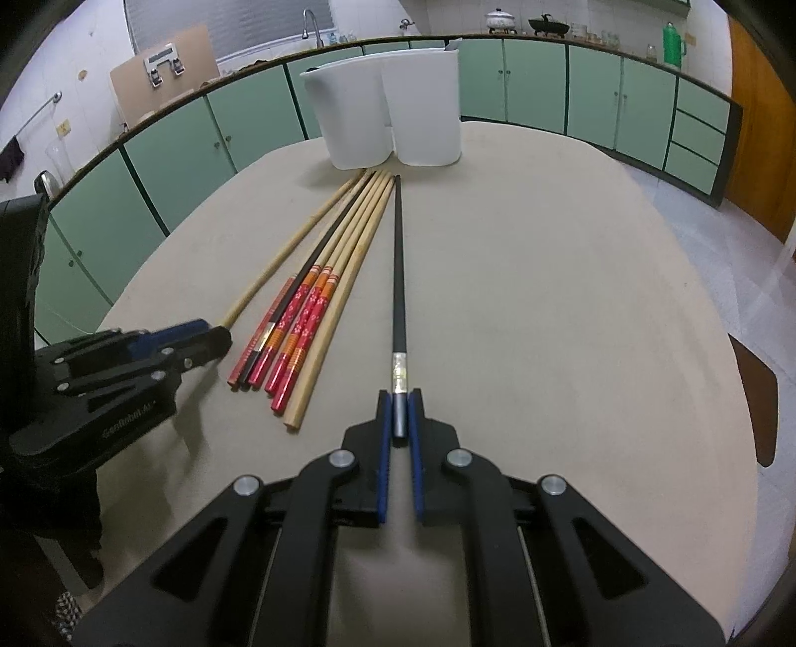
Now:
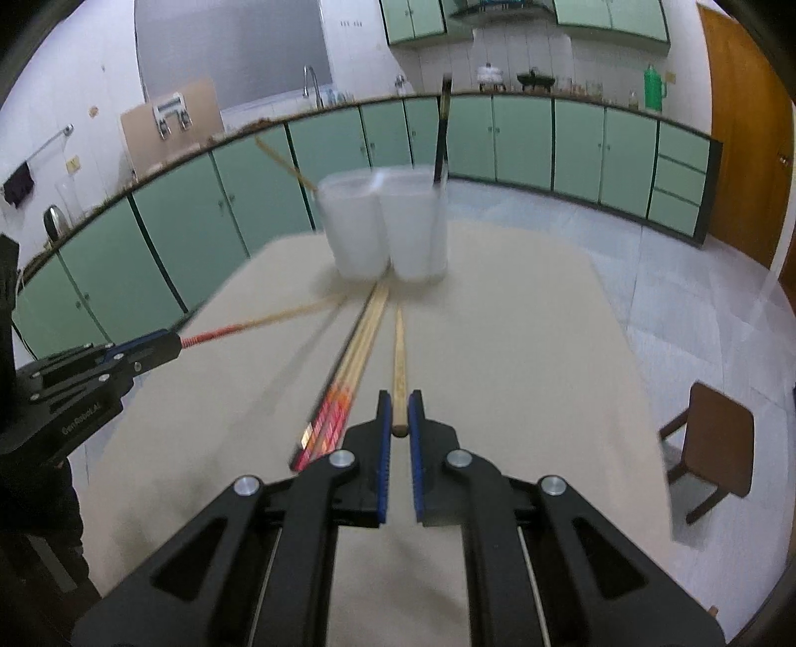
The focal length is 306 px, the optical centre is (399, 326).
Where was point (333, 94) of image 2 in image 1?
[335, 36]
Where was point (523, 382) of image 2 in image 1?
[570, 266]
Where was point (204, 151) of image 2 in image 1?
[199, 94]
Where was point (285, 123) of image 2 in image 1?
[283, 63]
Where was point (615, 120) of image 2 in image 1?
[633, 69]
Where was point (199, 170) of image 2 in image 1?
[193, 113]
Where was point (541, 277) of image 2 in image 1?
[571, 171]
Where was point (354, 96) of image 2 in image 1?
[357, 37]
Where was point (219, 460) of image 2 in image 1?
hidden
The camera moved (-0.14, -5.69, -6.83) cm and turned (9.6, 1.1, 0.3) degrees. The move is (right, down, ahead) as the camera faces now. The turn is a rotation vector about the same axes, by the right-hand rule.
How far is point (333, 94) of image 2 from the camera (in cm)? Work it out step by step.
In image 1: (335, 36)
Lens distortion: too large to triangulate
Estimated depth ≈ 183.1 cm
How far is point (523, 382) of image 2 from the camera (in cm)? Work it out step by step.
In image 1: (570, 266)
Lens distortion: too large to triangulate
Estimated depth ≈ 24.0 cm
